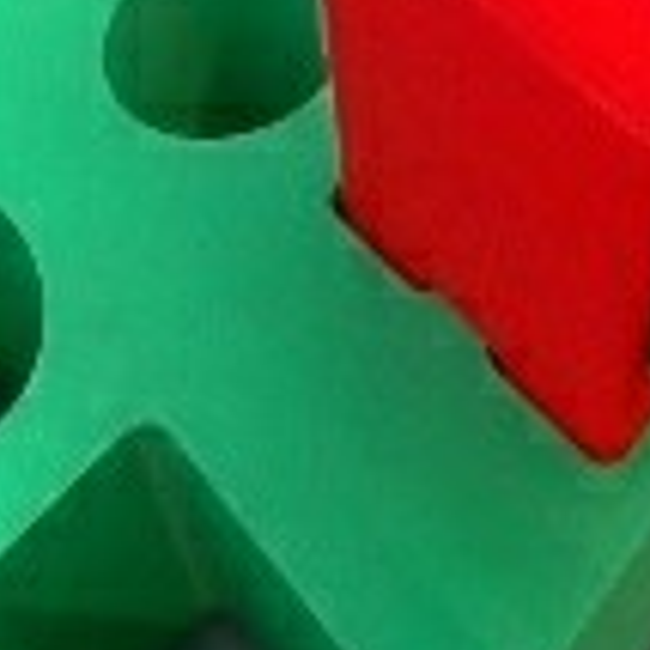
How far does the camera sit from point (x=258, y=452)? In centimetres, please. Maybe 15.3 centimetres.
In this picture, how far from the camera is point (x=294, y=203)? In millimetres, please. Estimated at 179 millimetres.
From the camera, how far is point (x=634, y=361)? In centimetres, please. Maybe 13.0 centimetres.
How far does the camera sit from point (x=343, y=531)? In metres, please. Approximately 0.144 metres.
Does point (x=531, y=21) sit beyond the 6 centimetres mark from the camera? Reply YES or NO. YES
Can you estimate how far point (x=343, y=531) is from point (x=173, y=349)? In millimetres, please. Straight line: 41 millimetres.
